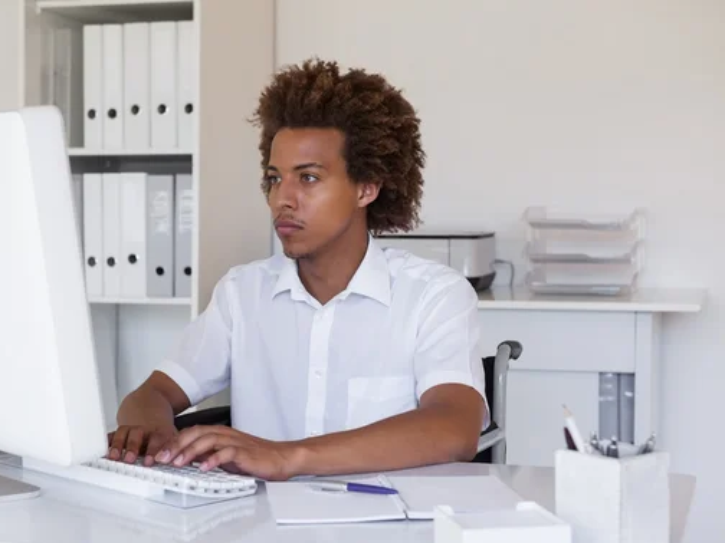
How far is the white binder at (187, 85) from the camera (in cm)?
315.6
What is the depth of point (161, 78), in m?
3.174
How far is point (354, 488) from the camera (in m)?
1.512
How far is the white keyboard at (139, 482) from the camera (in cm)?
150.2
